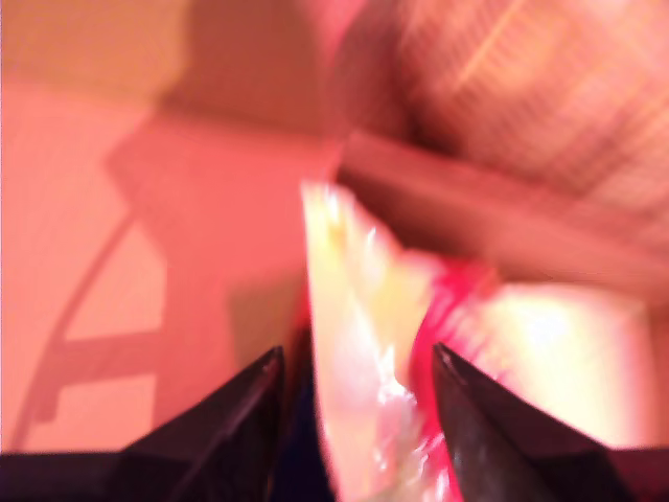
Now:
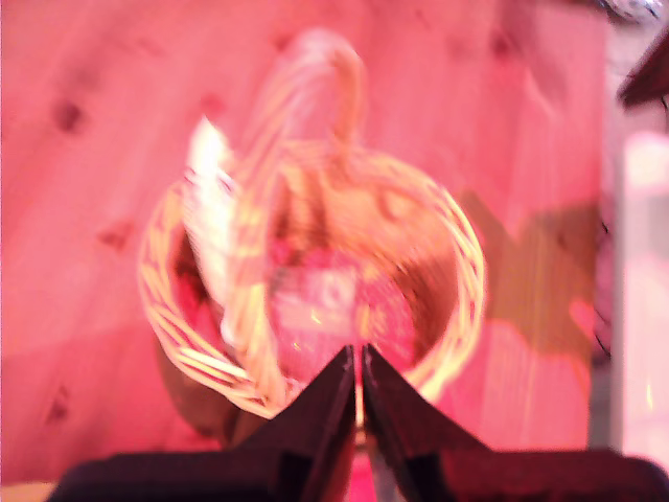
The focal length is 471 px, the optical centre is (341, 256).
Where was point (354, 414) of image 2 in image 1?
on the gripper
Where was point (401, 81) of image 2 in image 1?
out of view
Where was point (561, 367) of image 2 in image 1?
out of view
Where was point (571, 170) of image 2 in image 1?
out of view
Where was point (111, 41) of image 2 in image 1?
out of view
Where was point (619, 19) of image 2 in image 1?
out of view
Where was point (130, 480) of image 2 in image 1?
on the gripper
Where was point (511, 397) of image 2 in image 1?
out of view
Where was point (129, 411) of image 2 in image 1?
[263, 147]
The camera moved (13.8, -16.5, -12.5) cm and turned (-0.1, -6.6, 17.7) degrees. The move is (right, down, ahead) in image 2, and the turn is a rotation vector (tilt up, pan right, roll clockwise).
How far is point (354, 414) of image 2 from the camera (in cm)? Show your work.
In image 1: it moves with the camera, so can't triangulate
Estimated depth ≈ 11.9 cm
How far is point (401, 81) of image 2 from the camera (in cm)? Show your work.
In image 1: out of view, so can't triangulate
Estimated depth ≈ 49.9 cm
